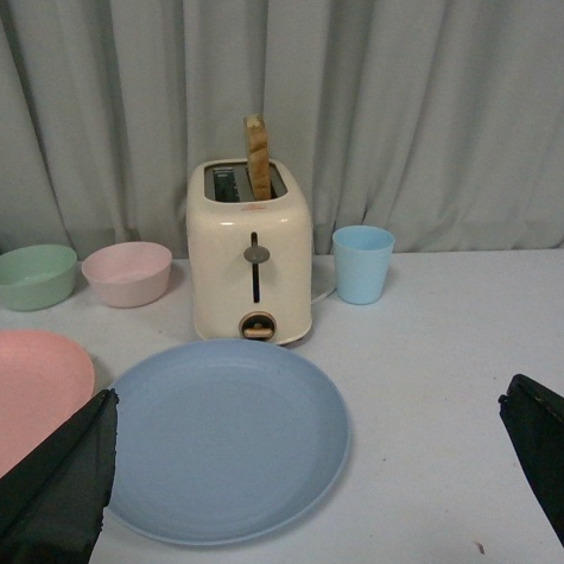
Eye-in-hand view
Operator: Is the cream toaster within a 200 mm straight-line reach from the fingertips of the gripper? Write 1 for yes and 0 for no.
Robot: 0
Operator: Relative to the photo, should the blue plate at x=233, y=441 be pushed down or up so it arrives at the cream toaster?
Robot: Up
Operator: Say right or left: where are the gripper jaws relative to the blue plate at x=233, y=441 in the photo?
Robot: Right
